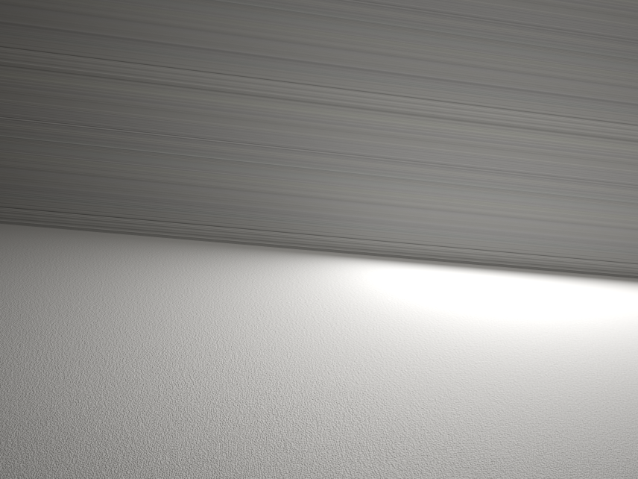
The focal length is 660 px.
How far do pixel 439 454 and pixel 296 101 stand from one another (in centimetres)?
239

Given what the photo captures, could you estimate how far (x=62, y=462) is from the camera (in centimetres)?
154

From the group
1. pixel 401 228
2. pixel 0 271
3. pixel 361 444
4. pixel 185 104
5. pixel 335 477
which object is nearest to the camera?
pixel 335 477

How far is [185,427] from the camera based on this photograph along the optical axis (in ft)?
5.79

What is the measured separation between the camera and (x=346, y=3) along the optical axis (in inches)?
143

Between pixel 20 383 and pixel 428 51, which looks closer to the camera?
pixel 20 383

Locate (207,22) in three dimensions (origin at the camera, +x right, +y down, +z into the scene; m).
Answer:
(-0.61, -1.20, 3.55)

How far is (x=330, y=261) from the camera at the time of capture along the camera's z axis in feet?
12.2

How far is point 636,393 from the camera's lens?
2396mm

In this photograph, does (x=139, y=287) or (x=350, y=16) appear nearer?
(x=139, y=287)

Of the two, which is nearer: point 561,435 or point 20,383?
point 20,383

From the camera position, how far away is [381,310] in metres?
2.97

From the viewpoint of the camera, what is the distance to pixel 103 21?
11.4ft

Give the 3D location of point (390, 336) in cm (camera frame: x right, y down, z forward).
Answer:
(28, 38, 265)

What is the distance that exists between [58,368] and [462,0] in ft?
9.69

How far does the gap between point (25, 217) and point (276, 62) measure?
1.65 metres

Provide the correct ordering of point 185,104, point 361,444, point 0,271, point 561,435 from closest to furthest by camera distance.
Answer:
point 361,444, point 561,435, point 0,271, point 185,104

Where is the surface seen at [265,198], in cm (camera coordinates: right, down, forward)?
(-31, -24, 382)

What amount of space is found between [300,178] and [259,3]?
3.32 feet

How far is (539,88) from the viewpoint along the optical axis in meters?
3.92

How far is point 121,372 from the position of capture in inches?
79.8

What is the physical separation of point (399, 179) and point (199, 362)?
6.86 feet

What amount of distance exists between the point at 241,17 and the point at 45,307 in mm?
1940
